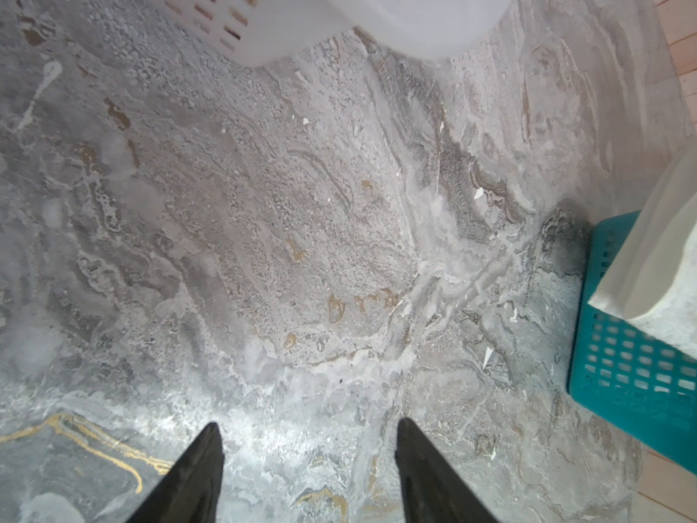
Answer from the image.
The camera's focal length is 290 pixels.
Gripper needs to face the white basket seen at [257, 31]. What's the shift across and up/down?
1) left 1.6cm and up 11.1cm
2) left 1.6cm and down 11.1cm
1) left 1.6cm and up 11.1cm
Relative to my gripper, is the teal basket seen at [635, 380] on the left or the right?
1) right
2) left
1) right
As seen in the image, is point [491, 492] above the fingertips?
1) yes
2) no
2) no
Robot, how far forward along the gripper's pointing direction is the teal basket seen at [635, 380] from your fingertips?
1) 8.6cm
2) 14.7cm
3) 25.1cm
2) 14.7cm
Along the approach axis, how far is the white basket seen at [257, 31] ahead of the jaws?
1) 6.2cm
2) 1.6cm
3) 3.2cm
1) 6.2cm
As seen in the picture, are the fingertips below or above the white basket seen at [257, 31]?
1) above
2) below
2) below
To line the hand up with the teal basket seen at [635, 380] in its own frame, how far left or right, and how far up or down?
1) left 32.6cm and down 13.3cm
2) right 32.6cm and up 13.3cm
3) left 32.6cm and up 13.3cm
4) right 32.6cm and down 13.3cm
4) right 32.6cm and down 13.3cm
